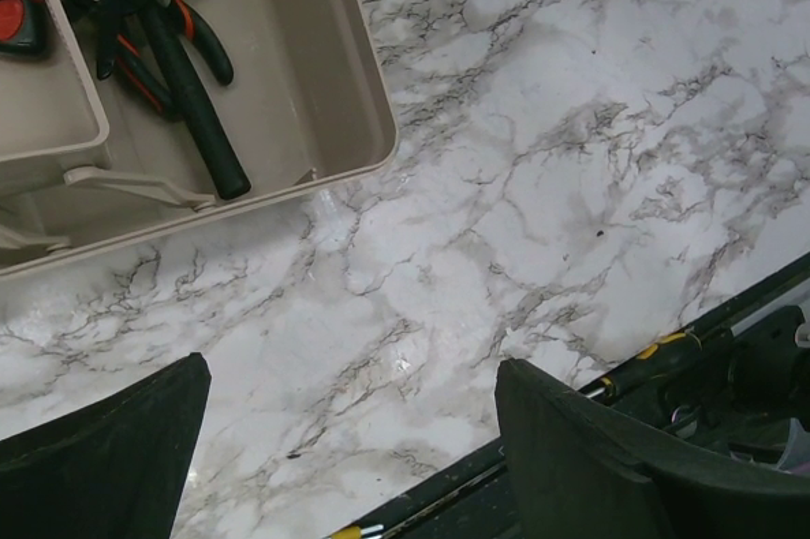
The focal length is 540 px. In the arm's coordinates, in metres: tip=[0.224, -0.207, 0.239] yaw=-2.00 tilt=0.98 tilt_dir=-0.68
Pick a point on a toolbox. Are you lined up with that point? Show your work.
Toolbox: pixel (59, 168)
Where the gripper would land if lowered straight down: (253, 351)
Offset right in the image ≈ -0.088 m
Offset up in the image ≈ 0.071 m
Image right, in the arm's axes = (cos(yaw), sin(yaw)) = (cos(-2.00), sin(-2.00)) = (-0.416, -0.909)
Image up, in the arm's axes = (-sin(yaw), cos(yaw)) = (0.909, -0.416)
Move = offset right × image right + offset up × image up = -0.088 × (-0.416, -0.909) + 0.071 × (0.909, -0.416) = (0.101, 0.050) m
Goal = tip + move = (0.224, -0.207) + (0.101, 0.050) = (0.325, -0.157) m
Distance to move = √(0.101² + 0.050²) = 0.113 m
Lined up (within 0.02 m)? 0.113 ≥ 0.02, so no
